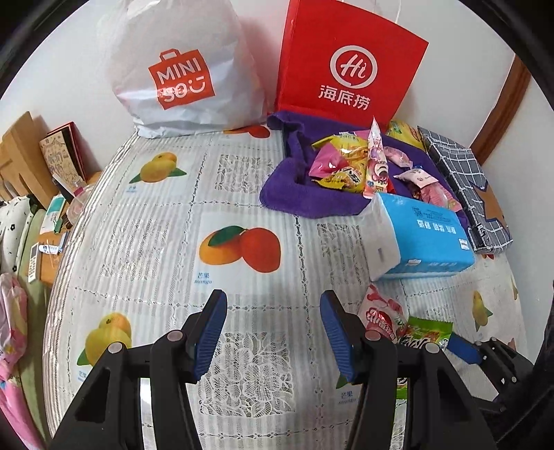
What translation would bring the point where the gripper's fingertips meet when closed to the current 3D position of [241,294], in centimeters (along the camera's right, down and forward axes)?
(-2.9, 1.4, 5.6)

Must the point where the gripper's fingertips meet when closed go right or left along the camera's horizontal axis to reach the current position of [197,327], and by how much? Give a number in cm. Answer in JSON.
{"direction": "left", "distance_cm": 3.2}

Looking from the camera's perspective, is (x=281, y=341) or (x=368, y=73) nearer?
(x=281, y=341)

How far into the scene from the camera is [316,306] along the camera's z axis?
190 mm

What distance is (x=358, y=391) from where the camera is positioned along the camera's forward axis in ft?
0.467

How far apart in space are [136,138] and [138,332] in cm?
33.4

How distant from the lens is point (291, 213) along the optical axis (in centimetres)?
24.1

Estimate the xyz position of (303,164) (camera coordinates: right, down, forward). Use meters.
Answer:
(0.041, -0.102, 0.271)

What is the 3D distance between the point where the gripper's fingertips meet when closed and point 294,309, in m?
0.065

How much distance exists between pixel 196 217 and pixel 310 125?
0.259m

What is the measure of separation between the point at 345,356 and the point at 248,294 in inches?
5.00

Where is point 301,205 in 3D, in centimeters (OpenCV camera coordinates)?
(3.0, -3.9, 23.0)

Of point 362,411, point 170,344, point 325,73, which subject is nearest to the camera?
point 362,411

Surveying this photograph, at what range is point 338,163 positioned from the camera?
26.3 cm

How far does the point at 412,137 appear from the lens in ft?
1.228

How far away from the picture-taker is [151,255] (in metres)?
0.192

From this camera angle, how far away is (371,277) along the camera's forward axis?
21.0 cm

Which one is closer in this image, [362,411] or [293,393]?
[362,411]

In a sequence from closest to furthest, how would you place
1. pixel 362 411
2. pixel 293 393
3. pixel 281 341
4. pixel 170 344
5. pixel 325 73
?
pixel 362 411
pixel 170 344
pixel 293 393
pixel 281 341
pixel 325 73

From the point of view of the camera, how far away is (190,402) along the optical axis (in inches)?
4.96

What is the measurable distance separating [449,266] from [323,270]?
15.7 centimetres

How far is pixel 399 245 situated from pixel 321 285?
0.085 meters

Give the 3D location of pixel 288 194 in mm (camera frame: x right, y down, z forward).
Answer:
(16, -50, 226)

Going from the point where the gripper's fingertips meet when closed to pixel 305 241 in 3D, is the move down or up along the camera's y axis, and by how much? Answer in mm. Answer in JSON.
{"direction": "up", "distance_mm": 34}

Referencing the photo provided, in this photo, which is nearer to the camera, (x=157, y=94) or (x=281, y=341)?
(x=281, y=341)

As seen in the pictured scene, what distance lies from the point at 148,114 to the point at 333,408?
0.447 meters

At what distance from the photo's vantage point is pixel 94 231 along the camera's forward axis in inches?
7.62
